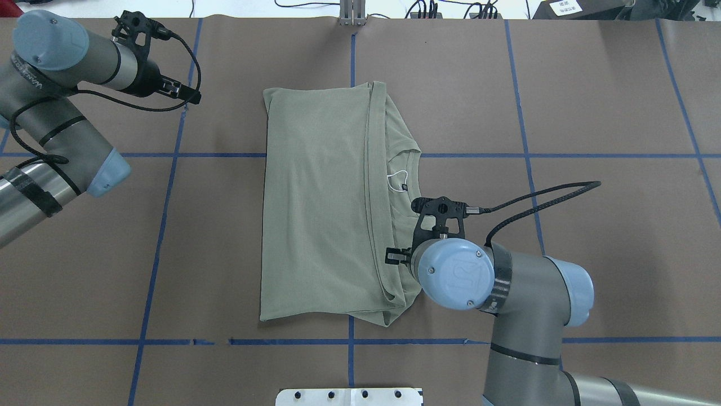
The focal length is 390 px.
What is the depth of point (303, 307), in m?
0.756
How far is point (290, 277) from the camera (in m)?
0.770
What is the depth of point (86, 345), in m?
0.746
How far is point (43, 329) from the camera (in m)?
0.759
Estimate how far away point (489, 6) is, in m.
1.135
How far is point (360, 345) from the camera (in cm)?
75.5
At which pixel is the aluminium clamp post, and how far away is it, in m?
(352, 12), 0.990 m
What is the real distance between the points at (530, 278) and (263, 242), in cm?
55.0
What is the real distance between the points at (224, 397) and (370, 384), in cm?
26.8
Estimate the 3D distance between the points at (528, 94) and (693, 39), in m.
0.486
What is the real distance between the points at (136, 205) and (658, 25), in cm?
136.2
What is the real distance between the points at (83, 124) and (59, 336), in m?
0.435
